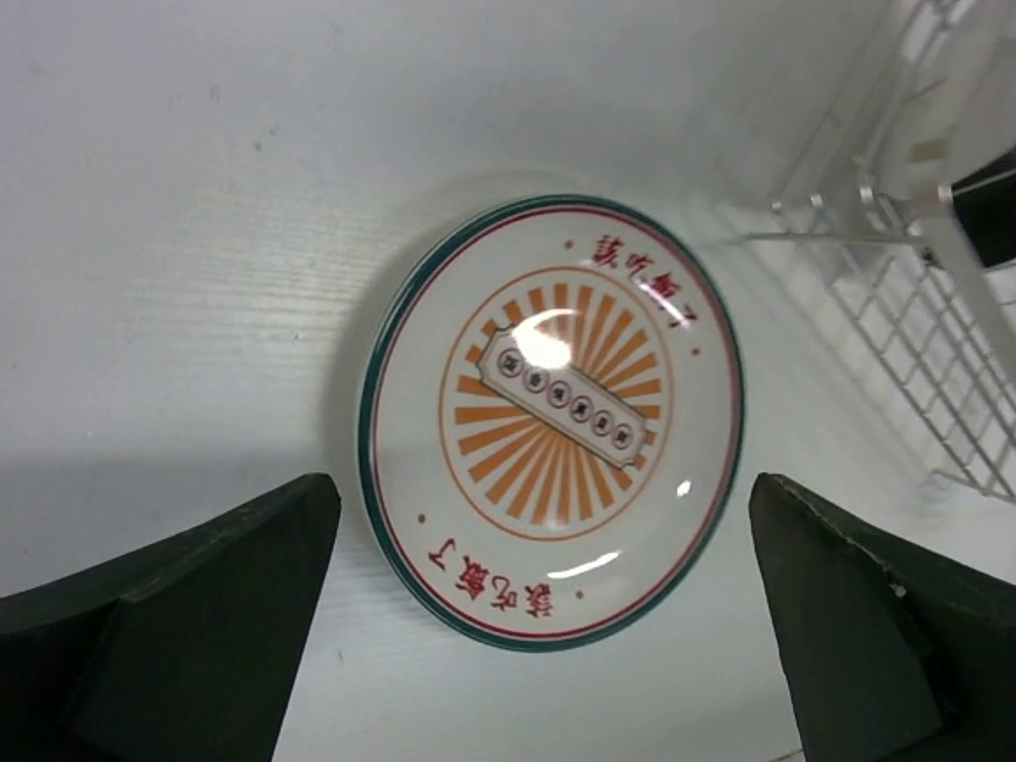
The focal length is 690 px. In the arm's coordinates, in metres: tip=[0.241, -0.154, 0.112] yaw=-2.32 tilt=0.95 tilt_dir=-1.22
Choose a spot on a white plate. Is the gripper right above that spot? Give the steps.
White plate: pixel (551, 411)
Going straight down, the gripper lands at: (392, 444)
Offset right in the image ≈ 0.065 m
Offset up in the image ≈ 0.008 m
Image right, in the arm's axes = (cos(yaw), sin(yaw)) = (cos(-2.32), sin(-2.32)) = (-0.681, -0.732)
Image up, in the arm's axes = (-sin(yaw), cos(yaw)) = (0.732, -0.681)
Move = offset right × image right + offset up × image up = 0.065 × (-0.681, -0.732) + 0.008 × (0.732, -0.681) = (-0.038, -0.053) m
New position = tip + move = (0.241, -0.154) + (-0.038, -0.053) = (0.203, -0.207) m
Distance to move = √((-0.038)² + (-0.053)²) = 0.065 m
Lined up (within 0.02 m)? 0.065 ≥ 0.02, so no
